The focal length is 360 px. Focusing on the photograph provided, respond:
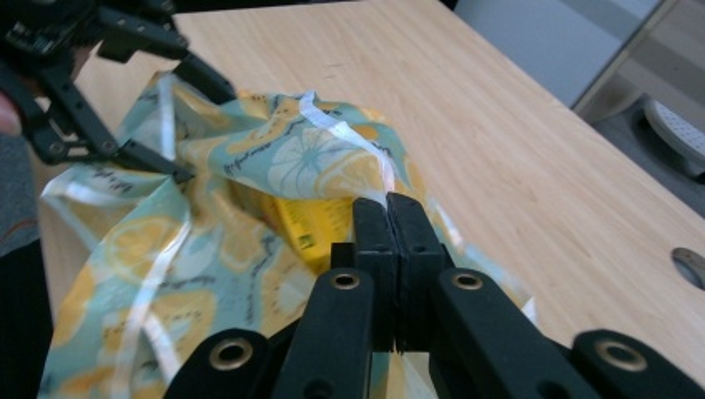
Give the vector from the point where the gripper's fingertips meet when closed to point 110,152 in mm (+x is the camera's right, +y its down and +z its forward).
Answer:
(-146, -33, 91)

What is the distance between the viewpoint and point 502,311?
0.200 ft

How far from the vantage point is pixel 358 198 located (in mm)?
125

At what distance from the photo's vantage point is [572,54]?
1.297m

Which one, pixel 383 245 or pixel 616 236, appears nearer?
pixel 383 245

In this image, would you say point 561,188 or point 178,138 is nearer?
point 178,138

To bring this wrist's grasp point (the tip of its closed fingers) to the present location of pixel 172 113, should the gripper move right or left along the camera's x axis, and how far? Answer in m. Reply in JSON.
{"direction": "left", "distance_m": 0.130}

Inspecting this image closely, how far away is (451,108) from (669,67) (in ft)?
3.783

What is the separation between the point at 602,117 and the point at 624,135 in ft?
0.406

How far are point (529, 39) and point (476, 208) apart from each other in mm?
1347

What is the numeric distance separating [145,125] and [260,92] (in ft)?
0.564

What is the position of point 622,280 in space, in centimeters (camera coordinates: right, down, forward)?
(25.4, 7.6, 33.6)

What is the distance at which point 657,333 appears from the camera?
1.011 ft

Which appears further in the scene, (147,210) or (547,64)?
(547,64)

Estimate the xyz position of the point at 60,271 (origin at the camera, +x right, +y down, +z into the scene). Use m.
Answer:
(-0.197, 0.049, 0.242)

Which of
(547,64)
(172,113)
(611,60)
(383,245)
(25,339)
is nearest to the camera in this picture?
(383,245)

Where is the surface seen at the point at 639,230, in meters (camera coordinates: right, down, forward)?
(0.307, 0.033, 0.382)

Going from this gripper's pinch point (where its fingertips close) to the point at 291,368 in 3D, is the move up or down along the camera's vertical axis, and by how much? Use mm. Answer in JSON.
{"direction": "down", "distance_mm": 17}

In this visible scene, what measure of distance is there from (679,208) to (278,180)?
0.484 metres

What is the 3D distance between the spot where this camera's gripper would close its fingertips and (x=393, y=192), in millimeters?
21

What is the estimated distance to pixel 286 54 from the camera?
448mm

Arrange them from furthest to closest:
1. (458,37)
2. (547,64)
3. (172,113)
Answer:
(547,64) → (458,37) → (172,113)

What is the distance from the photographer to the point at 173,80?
0.803 feet

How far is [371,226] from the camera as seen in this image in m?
0.093

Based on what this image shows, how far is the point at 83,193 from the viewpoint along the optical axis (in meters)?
0.208

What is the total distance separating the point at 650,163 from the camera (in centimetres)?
150.1

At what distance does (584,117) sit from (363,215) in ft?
5.514
